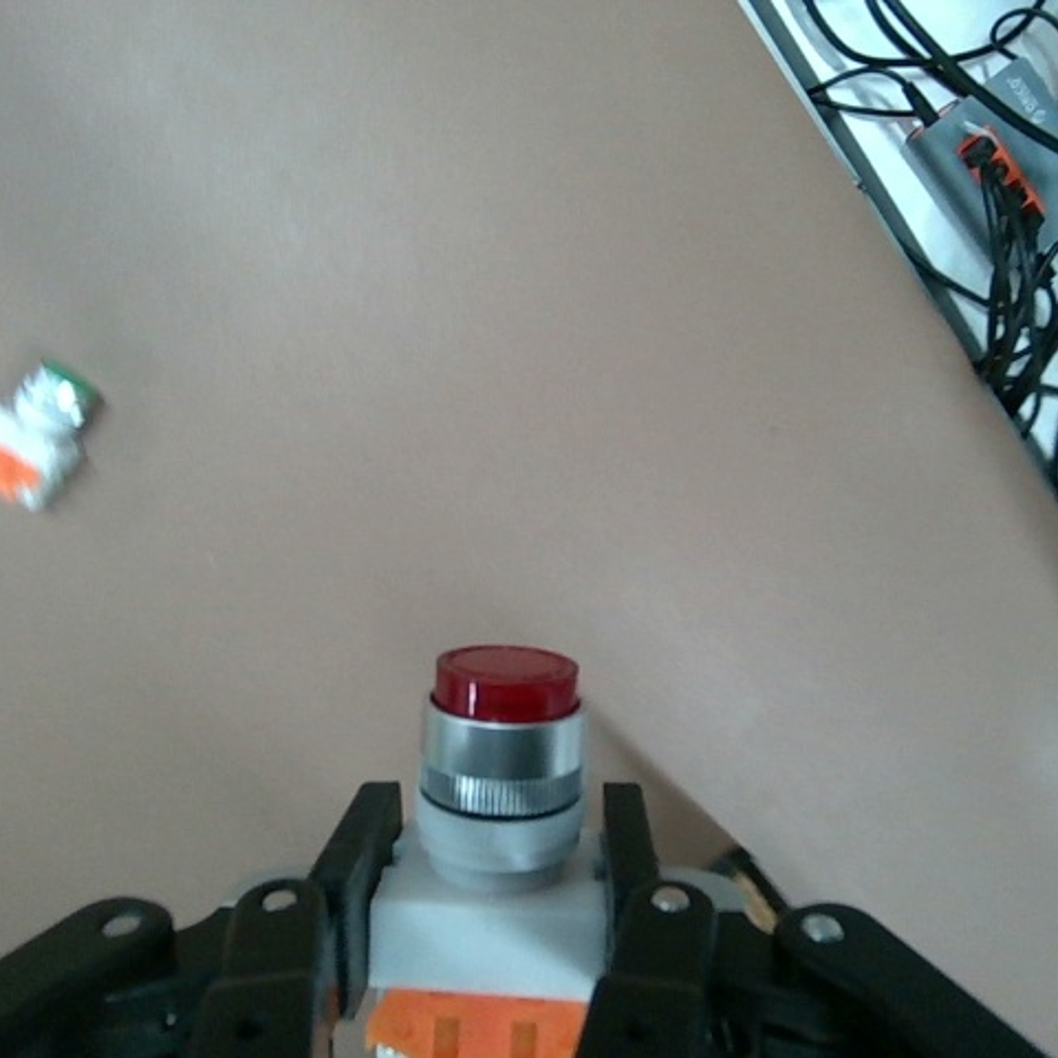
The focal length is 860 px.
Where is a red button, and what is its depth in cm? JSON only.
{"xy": [503, 684], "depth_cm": 13.5}
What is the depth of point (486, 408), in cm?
45.5
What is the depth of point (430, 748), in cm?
13.9
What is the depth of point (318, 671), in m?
0.462
